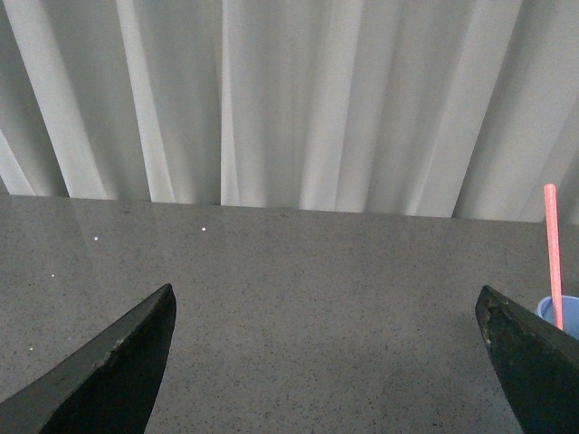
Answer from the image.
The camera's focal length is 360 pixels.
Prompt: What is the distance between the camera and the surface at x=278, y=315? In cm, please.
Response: 46.1 cm

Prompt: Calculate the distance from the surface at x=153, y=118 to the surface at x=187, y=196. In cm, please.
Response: 16.7 cm

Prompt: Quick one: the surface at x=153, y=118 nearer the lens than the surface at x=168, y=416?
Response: no

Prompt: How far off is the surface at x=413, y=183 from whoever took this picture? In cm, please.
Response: 66.1 cm

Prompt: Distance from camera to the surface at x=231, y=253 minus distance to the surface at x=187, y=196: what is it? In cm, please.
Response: -13.2 cm

